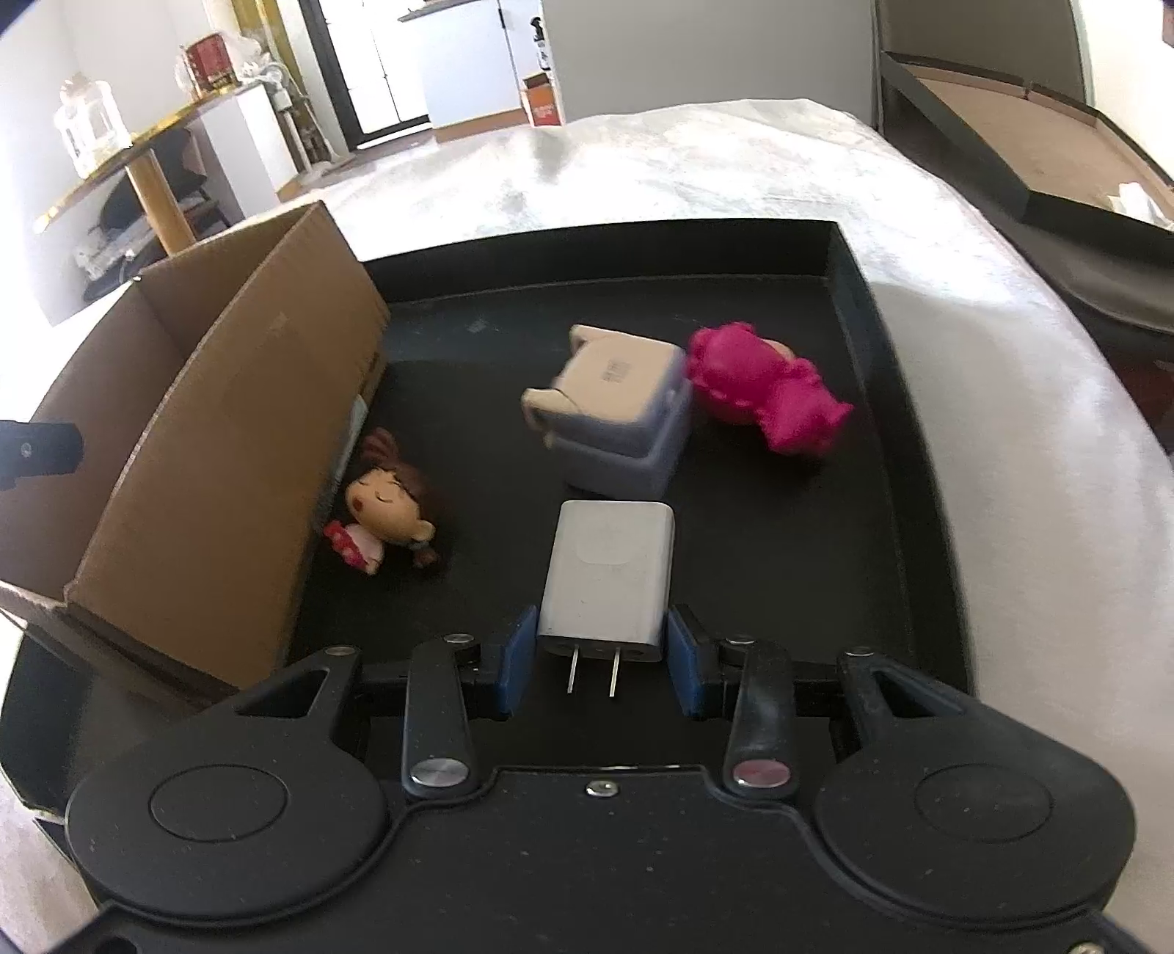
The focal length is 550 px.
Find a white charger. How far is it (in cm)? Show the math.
Pixel: (607, 580)
Edge pixels: (598, 658), (616, 502)
Apparent size = sqrt((616 - 598)^2 + (658 - 502)^2) = 157 px
Actual size ≈ 3.9 cm
Distance = focal length * actual size / apparent size = 550 * 3.9 / 157 = 13.7 cm
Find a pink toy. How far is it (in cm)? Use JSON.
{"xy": [764, 393], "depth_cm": 17.3}
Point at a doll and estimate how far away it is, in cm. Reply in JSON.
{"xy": [389, 525], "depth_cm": 16.7}
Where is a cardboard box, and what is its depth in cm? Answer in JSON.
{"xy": [221, 470], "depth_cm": 13.6}
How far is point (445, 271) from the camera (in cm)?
27.0
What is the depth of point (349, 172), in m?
2.244
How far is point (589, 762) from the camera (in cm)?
13.2
